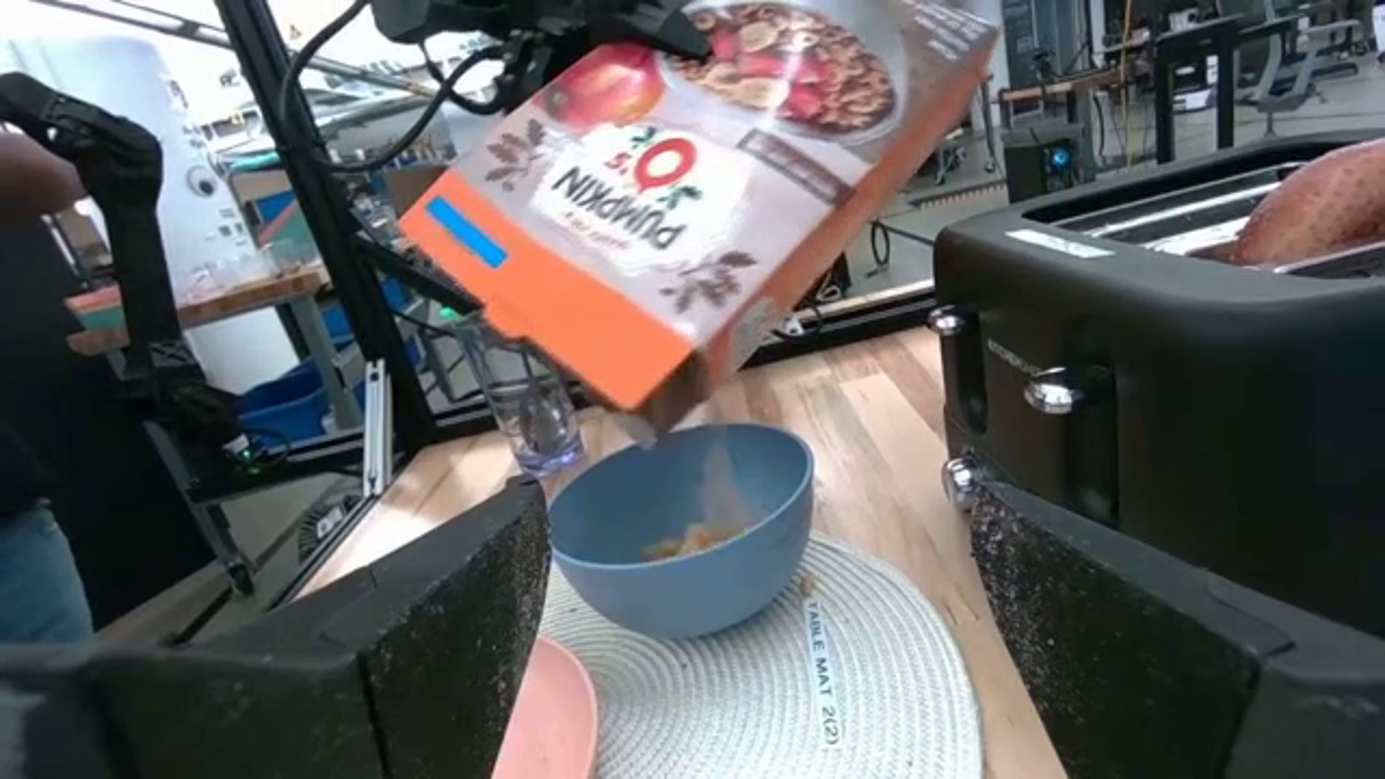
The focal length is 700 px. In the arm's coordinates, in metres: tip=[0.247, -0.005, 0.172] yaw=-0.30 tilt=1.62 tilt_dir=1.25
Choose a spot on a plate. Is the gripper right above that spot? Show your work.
Plate: pixel (550, 734)
Going straight down, the gripper lands: below the picture
Offset right in the picture ≈ -0.122 m
Offset up in the picture ≈ 0.159 m
Picture right, in the arm's axes = (cos(yaw), sin(yaw)) = (cos(-0.30), sin(-0.30)) = (0.955, -0.296)
Picture up, in the arm's axes = (-sin(yaw), cos(yaw)) = (0.296, 0.955)
Move = offset right × picture right + offset up × picture up = -0.122 × (0.955, -0.296) + 0.159 × (0.296, 0.955) = (-0.069, 0.188) m
Goal = tip + move = (0.247, -0.005) + (-0.069, 0.188) = (0.178, 0.183) m
Length of the move = √((-0.069)² + 0.188²) = 0.200 m
Lined up (within 0.02 m)? 0.200 ≥ 0.02, so no
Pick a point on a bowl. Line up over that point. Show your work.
Bowl: pixel (628, 507)
Going straight down, the gripper lands: below the picture
Offset right in the picture ≈ -0.086 m
Offset up in the picture ≈ 0.287 m
Picture right, in the arm's axes = (cos(yaw), sin(yaw)) = (cos(-0.30), sin(-0.30)) = (0.955, -0.296)
Picture up, in the arm's axes = (-sin(yaw), cos(yaw)) = (0.296, 0.955)
Move = offset right × picture right + offset up × picture up = -0.086 × (0.955, -0.296) + 0.287 × (0.296, 0.955) = (0.003, 0.300) m
Goal = tip + move = (0.247, -0.005) + (0.003, 0.300) = (0.250, 0.295) m
Length of the move = √(0.003² + 0.300²) = 0.300 m
Lined up before moving (within 0.02 m)? 0.300 ≥ 0.02, so no
